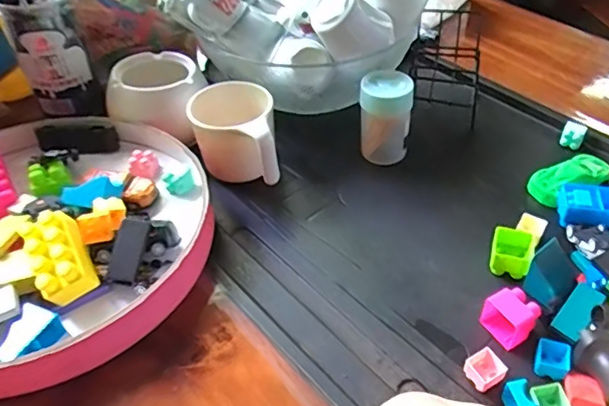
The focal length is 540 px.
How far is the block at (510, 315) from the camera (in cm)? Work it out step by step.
Edges: (485, 298), (526, 339)
Actual size ≈ 4.2 cm
Size in the image = sqrt((526 - 485)^2 + (339 - 298)^2) = 58 px
Distance = focal length * actual size / size in the image = 540 * 4.2 / 58 = 39.1 cm
